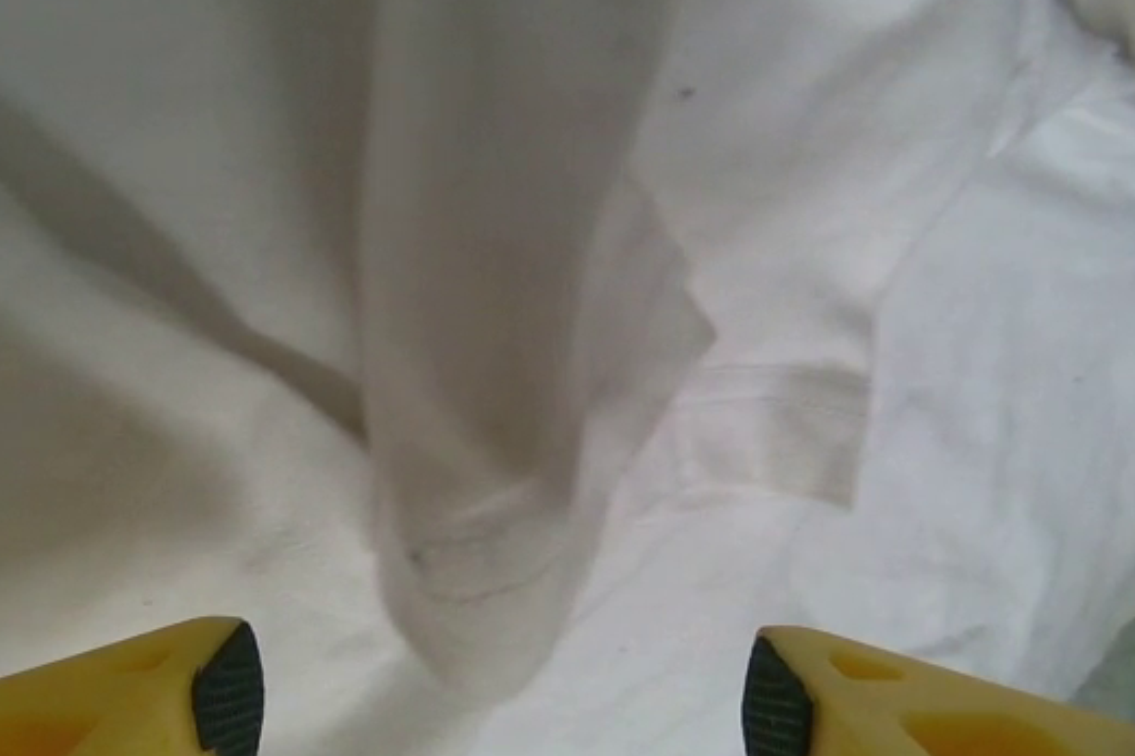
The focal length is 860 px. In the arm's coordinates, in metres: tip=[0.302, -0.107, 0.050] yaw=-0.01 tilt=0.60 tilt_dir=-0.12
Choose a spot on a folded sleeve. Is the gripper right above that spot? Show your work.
Folded sleeve: at (510, 478)
Spot straight below the gripper: (358, 490)
Error right in the picture ~ 0.026 m
Error up in the picture ~ -0.009 m
Picture right, in the arm's axes = (cos(yaw), sin(yaw)) = (cos(-0.01), sin(-0.01)) = (1.000, -0.010)
Picture up, in the arm's axes = (-sin(yaw), cos(yaw)) = (0.010, 1.000)
Move = error right * picture right + error up * picture up = 0.026 * (1.000, -0.010) + (-0.009) * (0.010, 1.000) = (0.026, -0.009) m
New position = tip + move = (0.302, -0.107) + (0.026, -0.009) = (0.328, -0.116) m
Distance to move = sqrt(0.026**2 + (-0.009)**2) = 0.028 m
Lined up (within 0.02 m)? 0.028 >= 0.02, so no
